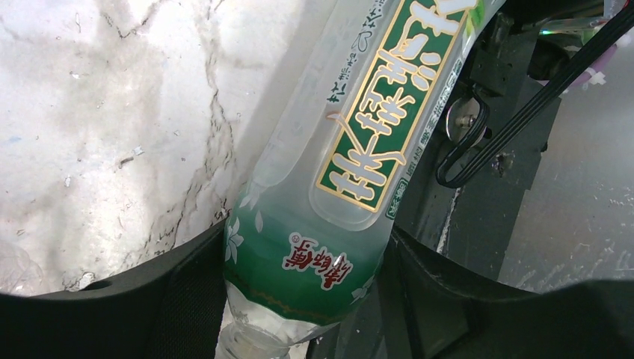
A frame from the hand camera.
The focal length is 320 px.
- Give me the direct distance from the surface at (591, 123) to the surface at (470, 213). (Unit: metres) Round it. Format: JSON
- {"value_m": 0.13}
- Is the surface at (240, 247) less than 0.053 m away from where the picture was taken? Format: JSON
- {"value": false}
- What depth would a depth sensor at the camera report for the surface at (29, 219)? (Unit: metres) Round it. Format: JSON
- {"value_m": 0.12}
- How far away from the viewer does the surface at (267, 226) sit? (Unit: metres) Round it. Format: JSON
- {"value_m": 0.10}
- What's the camera's distance to the surface at (358, 102)? (Unit: metres) Round it. Format: JSON
- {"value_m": 0.10}
- Distance between the surface at (358, 102) and the surface at (240, 247) please
(Unit: metres) Round it. Format: JSON
- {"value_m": 0.06}
